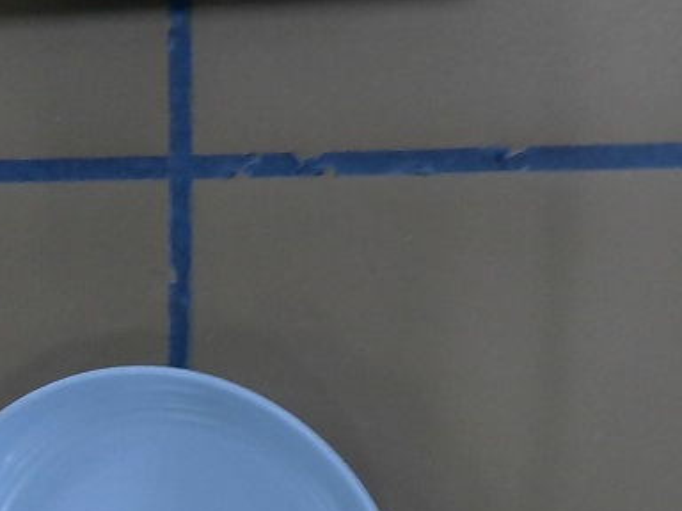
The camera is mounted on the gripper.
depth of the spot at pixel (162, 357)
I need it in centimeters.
Roughly 33.5 cm.
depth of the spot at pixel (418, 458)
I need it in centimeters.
Roughly 31.6 cm.
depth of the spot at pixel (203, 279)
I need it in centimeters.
Roughly 33.5 cm.
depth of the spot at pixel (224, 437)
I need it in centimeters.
Roughly 32.2 cm.
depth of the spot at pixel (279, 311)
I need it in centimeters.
Roughly 32.9 cm.
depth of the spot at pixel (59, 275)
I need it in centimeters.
Roughly 34.5 cm.
